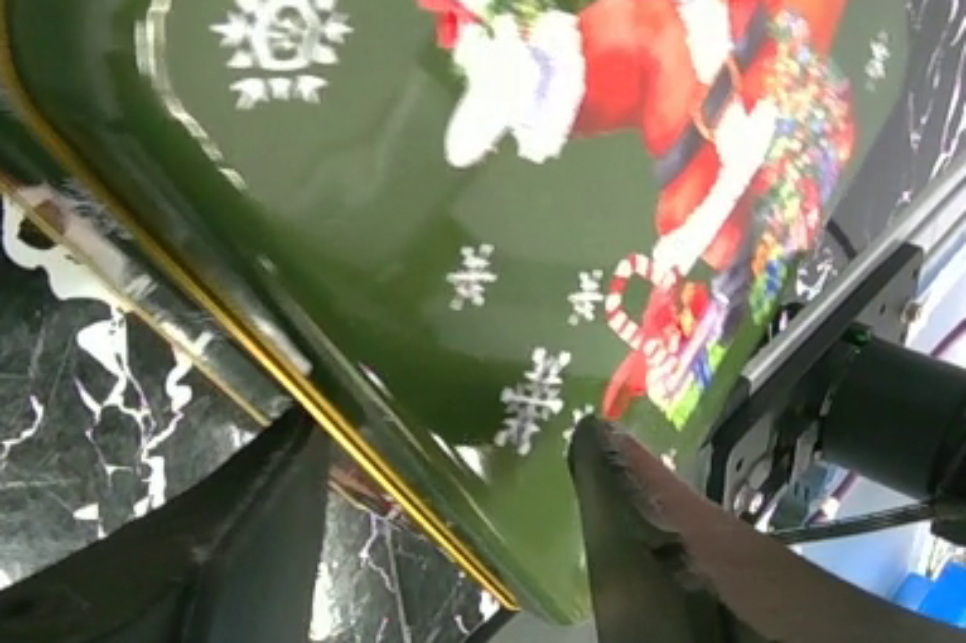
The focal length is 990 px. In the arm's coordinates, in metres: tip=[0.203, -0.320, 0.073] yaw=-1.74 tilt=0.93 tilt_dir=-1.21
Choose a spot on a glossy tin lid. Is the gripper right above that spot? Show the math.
Glossy tin lid: pixel (490, 11)
Spot straight below the gripper: (455, 436)
Error right in the image ≈ -0.003 m
Error up in the image ≈ 0.063 m
Image right, in the arm's axes = (cos(yaw), sin(yaw)) = (cos(-1.74), sin(-1.74)) = (-0.168, -0.986)
Image up, in the arm's axes = (-sin(yaw), cos(yaw)) = (0.986, -0.168)
Move = error right · image right + error up · image up = -0.003 · (-0.168, -0.986) + 0.063 · (0.986, -0.168) = (0.063, -0.008) m
New position = tip + move = (0.203, -0.320) + (0.063, -0.008) = (0.266, -0.328) m
Length of the move = √(0.063² + (-0.008)²) = 0.064 m
Lined up (within 0.02 m)? 0.064 ≥ 0.02, so no
